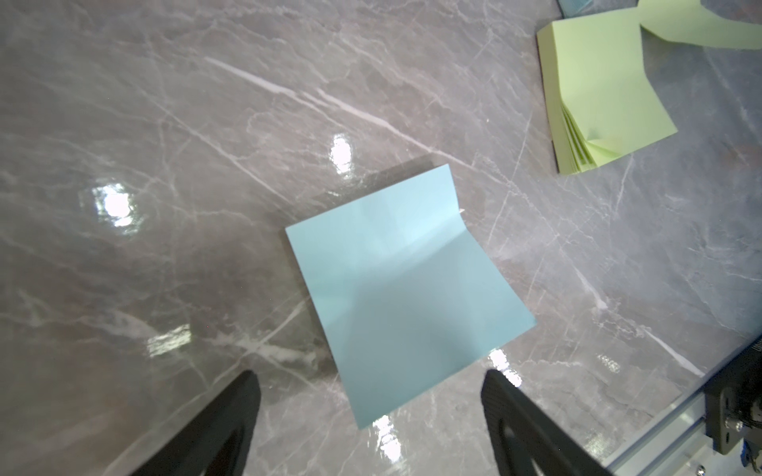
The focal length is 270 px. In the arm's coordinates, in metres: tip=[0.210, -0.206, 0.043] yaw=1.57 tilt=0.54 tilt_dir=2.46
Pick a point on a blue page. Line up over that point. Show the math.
Blue page: at (382, 321)
Spot straight below the gripper: (371, 382)
Offset right in the image ≈ 0.009 m
Offset up in the image ≈ 0.017 m
Image right, in the arm's axes = (cos(yaw), sin(yaw)) = (cos(1.57), sin(1.57)) = (0.001, 1.000)
Image up, in the arm's axes = (-sin(yaw), cos(yaw)) = (-1.000, 0.001)
Move = offset right × image right + offset up × image up = 0.009 × (0.001, 1.000) + 0.017 × (-1.000, 0.001) = (-0.017, 0.009) m
New position = tip + move = (0.210, -0.206) + (-0.017, 0.009) = (0.193, -0.197) m
Length of the move = √((-0.017)² + 0.009²) = 0.019 m
Lined up before moving (within 0.02 m)? 0.019 < 0.02, so yes
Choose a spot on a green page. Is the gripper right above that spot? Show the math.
Green page: at (678, 20)
Spot straight below the gripper: (371, 382)
Offset right in the image ≈ 0.241 m
Offset up in the image ≈ 0.184 m
Image right, in the arm's axes = (cos(yaw), sin(yaw)) = (cos(1.57), sin(1.57)) = (0.001, 1.000)
Image up, in the arm's axes = (-sin(yaw), cos(yaw)) = (-1.000, 0.001)
Move = offset right × image right + offset up × image up = 0.241 × (0.001, 1.000) + 0.184 × (-1.000, 0.001) = (-0.184, 0.241) m
New position = tip + move = (0.210, -0.206) + (-0.184, 0.241) = (0.026, 0.035) m
Length of the move = √((-0.184)² + 0.241²) = 0.303 m
Lined up (within 0.02 m)? 0.303 ≥ 0.02, so no
